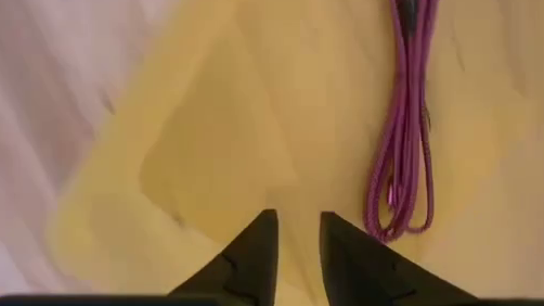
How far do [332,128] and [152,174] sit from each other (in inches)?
4.07

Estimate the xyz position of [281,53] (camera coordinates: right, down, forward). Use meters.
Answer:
(0.005, -0.051, 0.186)

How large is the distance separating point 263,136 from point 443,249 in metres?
0.13

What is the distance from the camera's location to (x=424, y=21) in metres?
0.17

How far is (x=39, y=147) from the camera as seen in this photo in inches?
7.65

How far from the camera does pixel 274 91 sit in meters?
0.19

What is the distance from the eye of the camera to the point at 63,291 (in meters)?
0.21

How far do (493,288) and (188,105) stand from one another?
21.4 cm

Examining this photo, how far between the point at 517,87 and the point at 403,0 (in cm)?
8.2

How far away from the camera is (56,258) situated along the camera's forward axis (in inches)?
8.20

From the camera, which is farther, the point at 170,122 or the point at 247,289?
the point at 170,122

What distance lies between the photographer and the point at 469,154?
200 millimetres

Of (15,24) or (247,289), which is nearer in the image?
(247,289)

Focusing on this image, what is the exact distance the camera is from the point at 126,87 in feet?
0.62

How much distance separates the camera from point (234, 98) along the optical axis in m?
0.19

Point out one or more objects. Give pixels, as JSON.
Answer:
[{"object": "magenta cable", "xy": [410, 130]}]

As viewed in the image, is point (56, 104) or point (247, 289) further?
point (56, 104)

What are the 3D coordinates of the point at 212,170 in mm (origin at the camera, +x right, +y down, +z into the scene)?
(-33, 10, 198)
